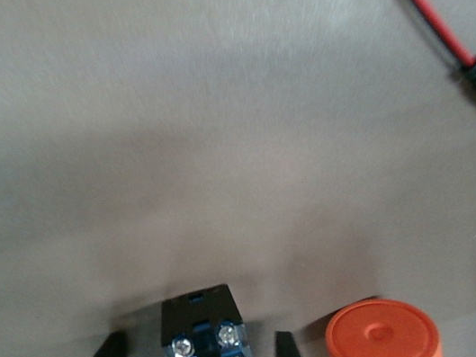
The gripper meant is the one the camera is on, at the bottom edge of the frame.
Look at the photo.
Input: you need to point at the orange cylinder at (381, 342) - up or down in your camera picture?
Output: up
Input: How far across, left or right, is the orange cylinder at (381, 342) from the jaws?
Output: right 7.7 cm
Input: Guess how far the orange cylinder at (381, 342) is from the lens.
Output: 14.7 cm
